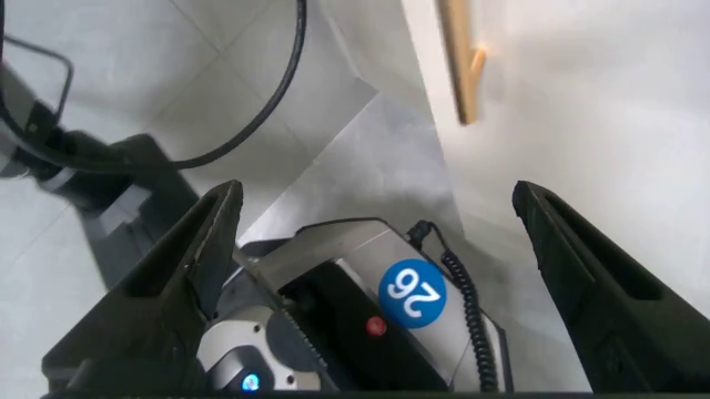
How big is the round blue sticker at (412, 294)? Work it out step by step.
Physical size ~ 13.3 cm
Endpoints: (412, 259), (412, 328)
Apparent size = 328 - 259 = 69 px
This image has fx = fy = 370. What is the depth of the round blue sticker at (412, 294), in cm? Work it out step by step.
Depth = focal length * physical size / apparent size = 370 * 13.3 / 69 = 71.3 cm
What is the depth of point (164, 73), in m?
0.611
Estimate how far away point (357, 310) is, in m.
0.728
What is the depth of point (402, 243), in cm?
78.6
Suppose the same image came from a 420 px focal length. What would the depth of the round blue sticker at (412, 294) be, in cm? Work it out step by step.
Depth = focal length * physical size / apparent size = 420 * 13.3 / 69 = 81.0 cm
